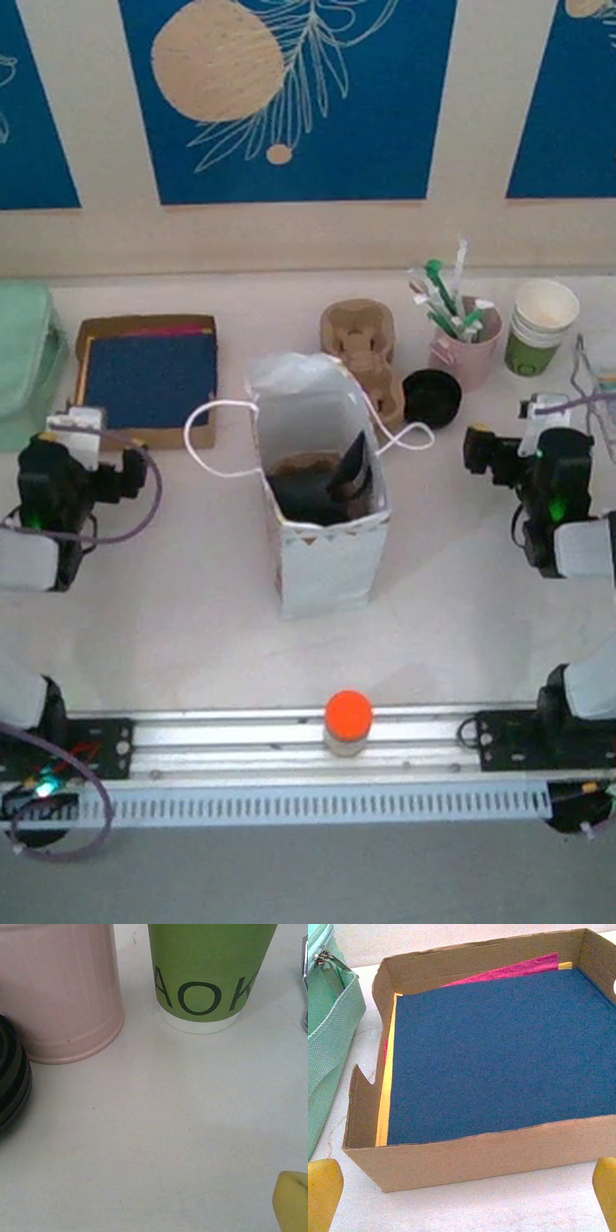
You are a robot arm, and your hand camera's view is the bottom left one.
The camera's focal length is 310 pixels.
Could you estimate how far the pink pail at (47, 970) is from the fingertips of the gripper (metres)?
My estimate: 0.119 m.

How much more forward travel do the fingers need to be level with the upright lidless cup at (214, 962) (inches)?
The upright lidless cup at (214, 962) is 4.5 in ahead.

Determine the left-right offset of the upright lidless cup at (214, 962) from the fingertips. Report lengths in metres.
Probably 0.052 m right.

